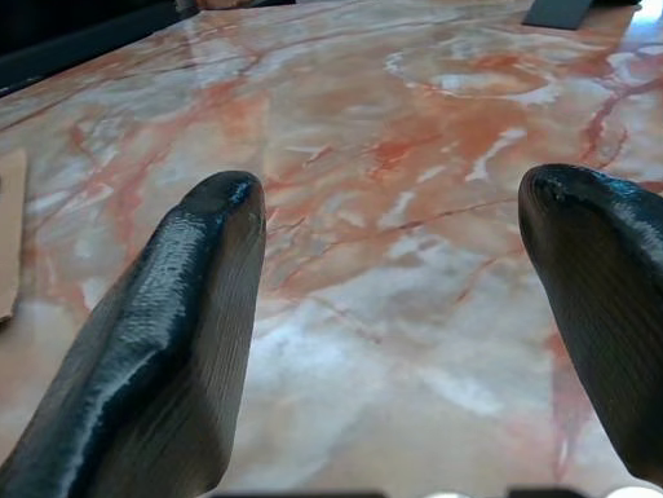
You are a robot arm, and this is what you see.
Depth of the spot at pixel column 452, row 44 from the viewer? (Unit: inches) Approximately 18.6 in.
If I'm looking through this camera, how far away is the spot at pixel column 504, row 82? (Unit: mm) Maybe 375 mm.
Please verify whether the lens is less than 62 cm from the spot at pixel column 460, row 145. yes
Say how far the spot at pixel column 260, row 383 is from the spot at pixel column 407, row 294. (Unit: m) ~0.067 m
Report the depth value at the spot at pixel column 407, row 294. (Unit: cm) About 21.1 cm.
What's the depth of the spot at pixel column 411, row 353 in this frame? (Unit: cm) It's about 18.6 cm away.
